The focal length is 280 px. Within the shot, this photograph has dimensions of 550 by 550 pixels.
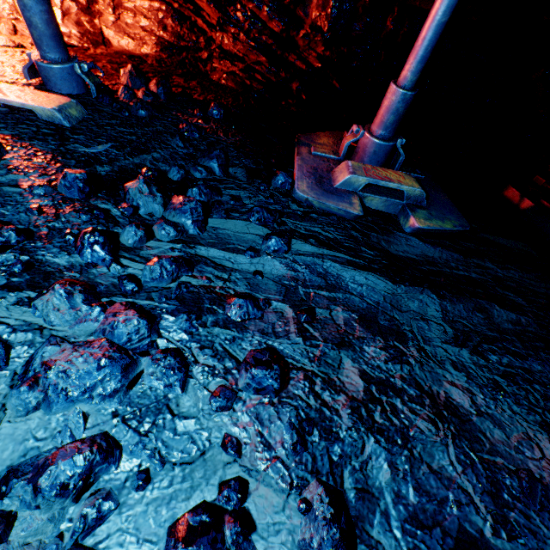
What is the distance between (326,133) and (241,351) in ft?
11.1

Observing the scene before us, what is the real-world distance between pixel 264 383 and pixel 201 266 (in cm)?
89

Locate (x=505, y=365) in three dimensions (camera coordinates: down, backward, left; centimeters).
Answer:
(56, -171, -144)

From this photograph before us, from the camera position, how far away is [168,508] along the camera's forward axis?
1010mm

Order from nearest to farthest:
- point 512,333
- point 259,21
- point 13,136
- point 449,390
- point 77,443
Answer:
1. point 77,443
2. point 449,390
3. point 512,333
4. point 13,136
5. point 259,21

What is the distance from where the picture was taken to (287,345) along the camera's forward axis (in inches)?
60.2

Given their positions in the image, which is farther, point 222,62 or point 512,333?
point 222,62

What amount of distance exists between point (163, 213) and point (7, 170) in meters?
1.07

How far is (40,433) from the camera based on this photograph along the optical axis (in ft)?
3.57

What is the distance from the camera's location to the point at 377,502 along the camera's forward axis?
112cm

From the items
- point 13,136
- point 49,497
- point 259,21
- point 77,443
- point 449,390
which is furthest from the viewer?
point 259,21

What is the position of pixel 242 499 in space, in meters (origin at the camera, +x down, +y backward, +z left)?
(0.84, -1.03, 0.12)

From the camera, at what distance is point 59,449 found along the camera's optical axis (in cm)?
101

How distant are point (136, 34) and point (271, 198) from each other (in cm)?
408

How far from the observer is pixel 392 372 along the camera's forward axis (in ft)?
5.04

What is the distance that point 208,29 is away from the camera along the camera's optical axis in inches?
164

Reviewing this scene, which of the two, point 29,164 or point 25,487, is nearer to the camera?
point 25,487

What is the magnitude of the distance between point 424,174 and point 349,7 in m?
2.56

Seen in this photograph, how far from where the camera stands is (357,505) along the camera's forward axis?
3.62ft

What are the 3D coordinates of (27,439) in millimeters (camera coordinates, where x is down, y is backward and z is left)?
(641, -1070, 962)

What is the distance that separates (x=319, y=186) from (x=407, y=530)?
7.78 ft

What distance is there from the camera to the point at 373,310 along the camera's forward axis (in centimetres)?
184

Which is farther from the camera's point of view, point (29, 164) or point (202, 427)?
point (29, 164)
